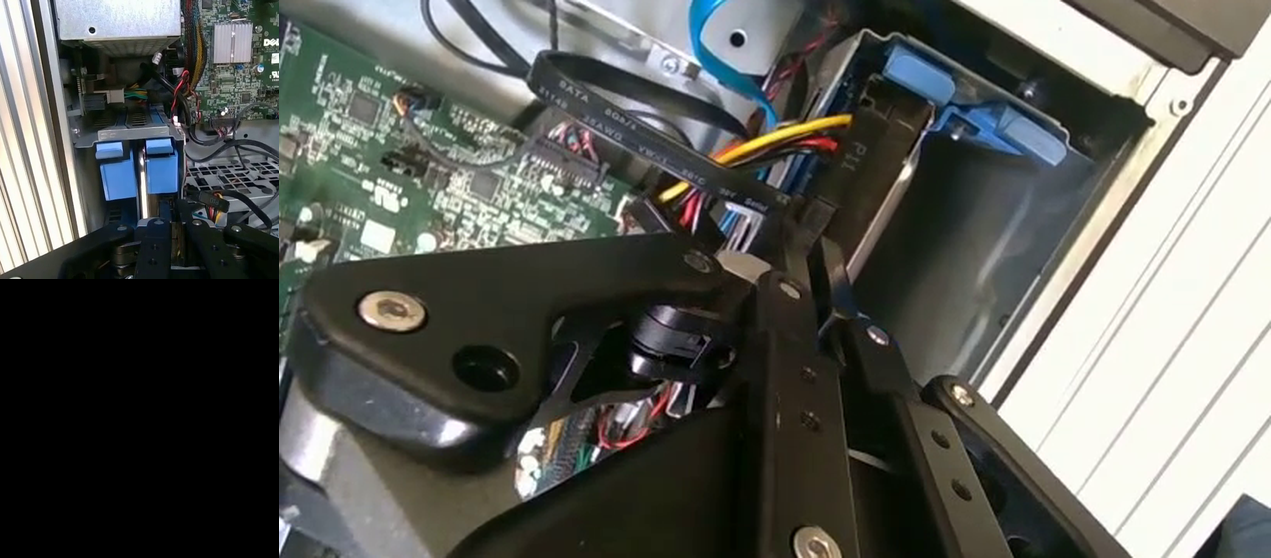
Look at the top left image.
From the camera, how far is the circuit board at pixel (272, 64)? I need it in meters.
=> 0.266 meters.
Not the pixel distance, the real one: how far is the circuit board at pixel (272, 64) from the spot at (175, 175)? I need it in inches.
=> 8.3 inches.
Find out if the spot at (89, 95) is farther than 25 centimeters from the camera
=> No.
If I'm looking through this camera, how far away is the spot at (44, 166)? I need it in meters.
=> 0.323 meters.
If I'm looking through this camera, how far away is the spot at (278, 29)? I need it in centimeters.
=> 25.5 centimeters.
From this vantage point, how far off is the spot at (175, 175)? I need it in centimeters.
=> 15.3 centimeters.
